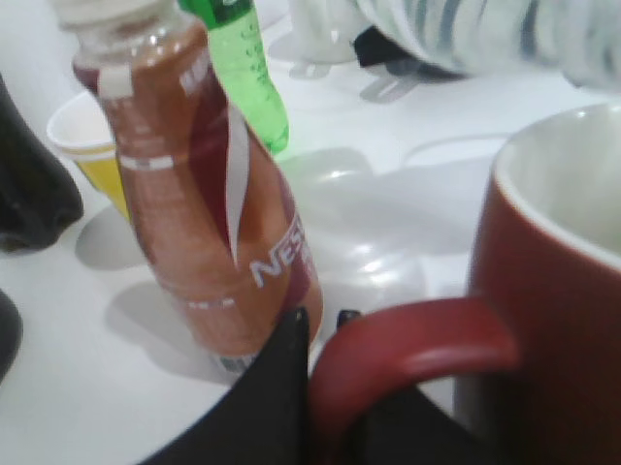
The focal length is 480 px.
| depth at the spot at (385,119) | 32.7 cm |
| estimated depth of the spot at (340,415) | 7.4 cm |
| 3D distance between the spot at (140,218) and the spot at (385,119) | 21.6 cm |
